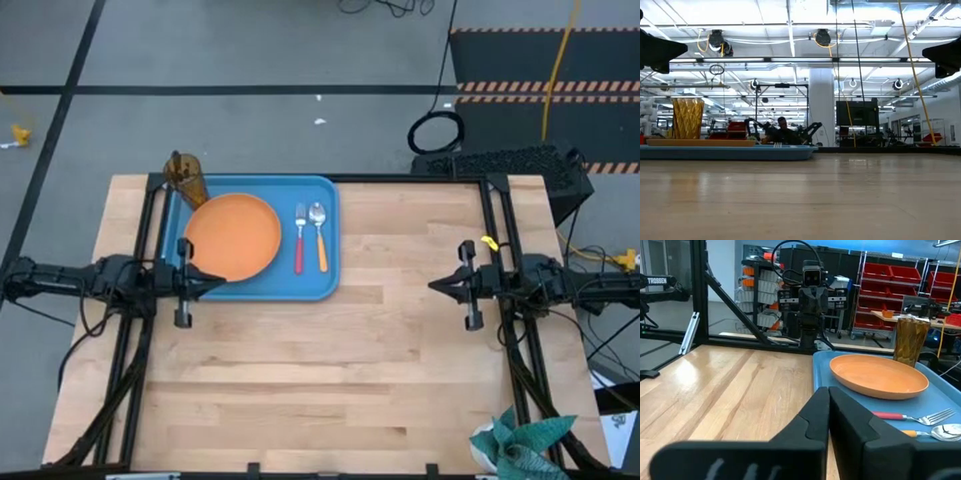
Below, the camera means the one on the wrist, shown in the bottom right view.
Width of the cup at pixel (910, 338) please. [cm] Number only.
7.7
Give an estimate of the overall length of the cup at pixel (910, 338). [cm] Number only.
12.9
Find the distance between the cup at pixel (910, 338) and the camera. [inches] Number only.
25.0
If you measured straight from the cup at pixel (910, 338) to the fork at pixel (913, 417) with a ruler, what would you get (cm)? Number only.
26.9
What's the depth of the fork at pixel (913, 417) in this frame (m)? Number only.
0.446
